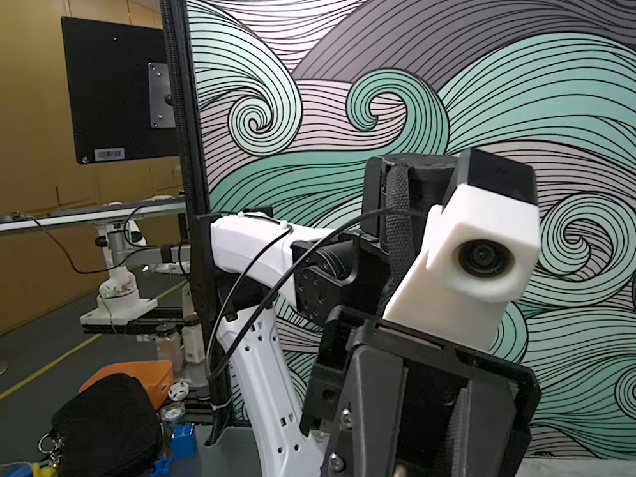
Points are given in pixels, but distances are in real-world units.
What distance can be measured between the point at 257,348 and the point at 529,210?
41.3cm

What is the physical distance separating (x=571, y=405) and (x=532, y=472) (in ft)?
0.440

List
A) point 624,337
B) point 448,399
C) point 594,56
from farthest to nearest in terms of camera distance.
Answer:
point 624,337 → point 594,56 → point 448,399

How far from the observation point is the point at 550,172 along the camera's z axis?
64.8 cm

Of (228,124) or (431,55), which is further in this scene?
(228,124)

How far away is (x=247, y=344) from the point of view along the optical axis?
20.18 inches

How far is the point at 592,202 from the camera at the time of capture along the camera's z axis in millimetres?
644

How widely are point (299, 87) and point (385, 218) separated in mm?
485

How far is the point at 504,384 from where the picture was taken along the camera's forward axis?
0.527ft

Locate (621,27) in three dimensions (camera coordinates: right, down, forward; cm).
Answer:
(45.2, -29.3, 58.5)

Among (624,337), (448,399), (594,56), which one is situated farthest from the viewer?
(624,337)

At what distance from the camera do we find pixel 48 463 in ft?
2.321

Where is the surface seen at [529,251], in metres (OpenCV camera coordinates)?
(0.071, 0.004, 0.136)

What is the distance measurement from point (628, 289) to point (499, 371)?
65.7 centimetres

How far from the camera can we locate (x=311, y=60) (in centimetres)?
68.8

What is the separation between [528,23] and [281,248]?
0.500 meters

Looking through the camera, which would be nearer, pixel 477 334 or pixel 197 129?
pixel 477 334

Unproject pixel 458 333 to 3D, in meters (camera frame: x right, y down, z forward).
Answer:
(0.061, 0.037, 0.177)

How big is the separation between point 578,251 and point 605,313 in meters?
0.115

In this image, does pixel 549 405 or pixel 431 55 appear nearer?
pixel 431 55

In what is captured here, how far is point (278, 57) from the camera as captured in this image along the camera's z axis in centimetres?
69.9

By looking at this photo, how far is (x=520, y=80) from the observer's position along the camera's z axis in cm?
62.9

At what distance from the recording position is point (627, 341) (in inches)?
26.74
